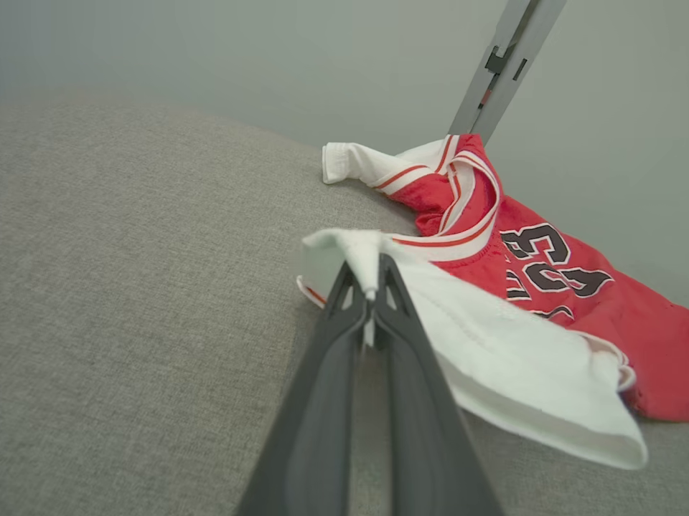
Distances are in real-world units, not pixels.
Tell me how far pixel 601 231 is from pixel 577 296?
1.901 ft

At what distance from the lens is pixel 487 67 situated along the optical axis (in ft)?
1.815

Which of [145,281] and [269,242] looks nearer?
[145,281]

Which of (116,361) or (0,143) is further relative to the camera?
(0,143)

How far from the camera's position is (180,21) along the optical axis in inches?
21.77

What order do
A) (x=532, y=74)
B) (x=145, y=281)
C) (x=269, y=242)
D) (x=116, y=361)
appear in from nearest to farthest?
(x=116, y=361) → (x=145, y=281) → (x=269, y=242) → (x=532, y=74)

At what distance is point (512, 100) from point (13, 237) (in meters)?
0.669

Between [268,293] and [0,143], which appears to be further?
[0,143]

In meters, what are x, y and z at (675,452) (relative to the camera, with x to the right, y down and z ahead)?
(0.200, 0.119, 0.197)

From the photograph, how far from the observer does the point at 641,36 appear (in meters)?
0.498

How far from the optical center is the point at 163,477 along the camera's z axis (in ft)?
0.445

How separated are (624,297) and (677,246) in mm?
660

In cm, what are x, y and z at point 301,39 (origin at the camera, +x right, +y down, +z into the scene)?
(-6.9, -35.7, 55.3)

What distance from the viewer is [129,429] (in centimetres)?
14.4

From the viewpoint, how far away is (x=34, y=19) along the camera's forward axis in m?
0.566

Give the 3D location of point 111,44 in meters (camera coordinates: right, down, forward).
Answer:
(-0.400, -0.367, 0.584)

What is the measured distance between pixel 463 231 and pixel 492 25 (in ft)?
1.505

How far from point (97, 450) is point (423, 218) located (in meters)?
0.244

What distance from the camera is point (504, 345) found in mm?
114

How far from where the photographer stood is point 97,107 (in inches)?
12.78

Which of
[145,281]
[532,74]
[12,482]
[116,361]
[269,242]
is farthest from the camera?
[532,74]

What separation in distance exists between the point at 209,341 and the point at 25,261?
0.109 meters

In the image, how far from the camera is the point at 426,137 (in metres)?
0.636
